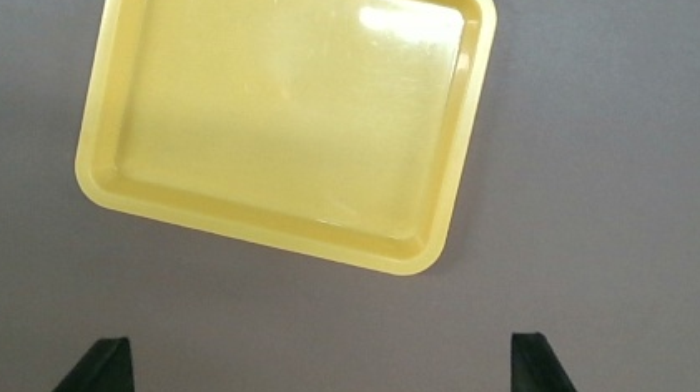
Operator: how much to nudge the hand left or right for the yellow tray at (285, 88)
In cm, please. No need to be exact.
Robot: Left: 6 cm.
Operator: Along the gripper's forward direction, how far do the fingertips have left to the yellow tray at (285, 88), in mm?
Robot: About 422 mm.
